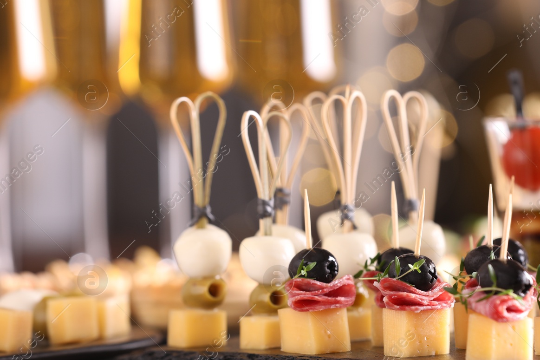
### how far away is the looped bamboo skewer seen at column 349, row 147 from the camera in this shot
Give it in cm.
46.8

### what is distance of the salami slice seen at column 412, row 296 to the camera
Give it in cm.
42.2

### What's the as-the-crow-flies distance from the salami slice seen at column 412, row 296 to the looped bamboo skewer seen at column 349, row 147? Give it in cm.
7.3

